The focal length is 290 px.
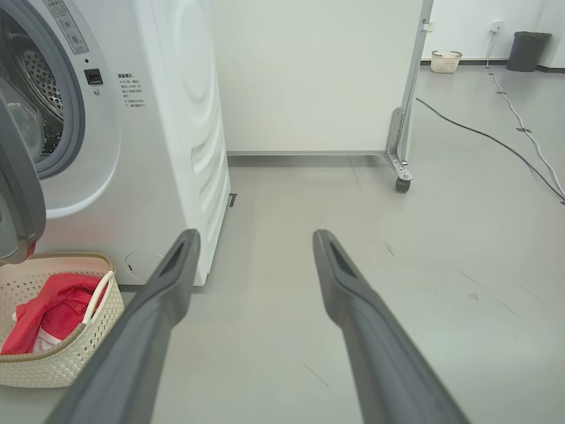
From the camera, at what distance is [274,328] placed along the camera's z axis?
1.759 feet

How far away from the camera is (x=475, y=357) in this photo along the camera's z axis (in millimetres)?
498

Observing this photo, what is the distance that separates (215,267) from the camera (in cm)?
67.3

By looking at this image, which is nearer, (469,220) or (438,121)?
(469,220)

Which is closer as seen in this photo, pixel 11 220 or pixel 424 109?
pixel 11 220

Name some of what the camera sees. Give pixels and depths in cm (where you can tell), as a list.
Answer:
- washing machine door [7, 194]: 25.9 cm
- clothes [56, 306]: 43.6 cm
- steel drum [38, 77]
- basket [45, 364]: 35.8 cm

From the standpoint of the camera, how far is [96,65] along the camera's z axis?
369mm

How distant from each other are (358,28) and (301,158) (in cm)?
47.2

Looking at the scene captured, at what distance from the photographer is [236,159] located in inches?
45.11

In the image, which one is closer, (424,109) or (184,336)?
(184,336)

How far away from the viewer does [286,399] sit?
0.430 metres

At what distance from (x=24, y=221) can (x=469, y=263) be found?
815mm

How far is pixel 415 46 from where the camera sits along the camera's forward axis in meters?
0.836

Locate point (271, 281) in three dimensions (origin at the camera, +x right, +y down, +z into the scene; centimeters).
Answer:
(-2.6, 15.5, 63.9)

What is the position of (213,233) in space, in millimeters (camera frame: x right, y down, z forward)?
(-169, 52, 685)

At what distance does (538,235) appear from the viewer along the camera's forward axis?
0.751 m

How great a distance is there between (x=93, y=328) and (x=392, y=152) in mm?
967

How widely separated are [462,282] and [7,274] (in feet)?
3.024
